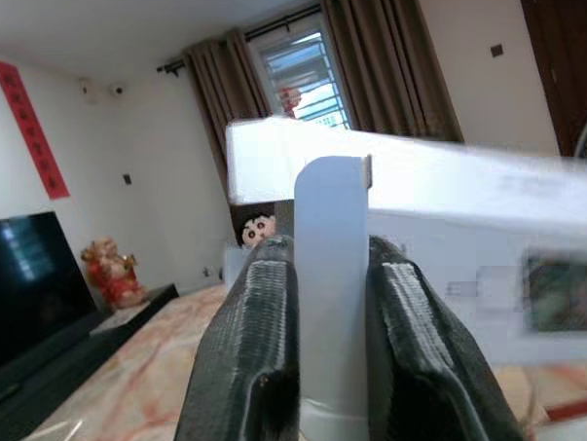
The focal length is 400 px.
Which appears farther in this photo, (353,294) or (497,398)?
(353,294)

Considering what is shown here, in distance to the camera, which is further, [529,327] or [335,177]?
[529,327]

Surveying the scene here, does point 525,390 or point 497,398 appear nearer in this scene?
point 497,398

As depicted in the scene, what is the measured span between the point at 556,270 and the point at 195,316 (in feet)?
3.076

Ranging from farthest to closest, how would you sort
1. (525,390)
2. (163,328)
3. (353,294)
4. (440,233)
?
(163,328)
(525,390)
(440,233)
(353,294)

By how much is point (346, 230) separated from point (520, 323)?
83mm

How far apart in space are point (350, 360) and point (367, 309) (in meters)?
0.012

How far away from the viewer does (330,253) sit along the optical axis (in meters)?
0.085

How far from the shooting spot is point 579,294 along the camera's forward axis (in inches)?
5.25

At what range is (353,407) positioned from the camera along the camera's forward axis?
0.082m

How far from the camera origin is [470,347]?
2.48 inches

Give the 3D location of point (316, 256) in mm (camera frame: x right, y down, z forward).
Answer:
(5, 8, 85)

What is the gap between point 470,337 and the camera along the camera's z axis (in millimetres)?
65

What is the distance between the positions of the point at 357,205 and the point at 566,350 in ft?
0.328

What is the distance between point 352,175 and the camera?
0.087 meters

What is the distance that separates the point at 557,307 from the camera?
132 millimetres

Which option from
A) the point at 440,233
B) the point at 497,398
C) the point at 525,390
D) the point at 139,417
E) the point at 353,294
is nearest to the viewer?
the point at 497,398

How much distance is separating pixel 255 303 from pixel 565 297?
0.119 metres

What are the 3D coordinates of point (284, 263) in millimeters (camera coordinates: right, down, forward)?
(-2, 8, 78)

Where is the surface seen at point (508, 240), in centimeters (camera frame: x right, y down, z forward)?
(7.2, 0.7, 13.2)

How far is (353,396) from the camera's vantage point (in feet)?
0.270

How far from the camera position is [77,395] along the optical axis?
2.496ft

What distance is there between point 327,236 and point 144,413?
2.044 feet
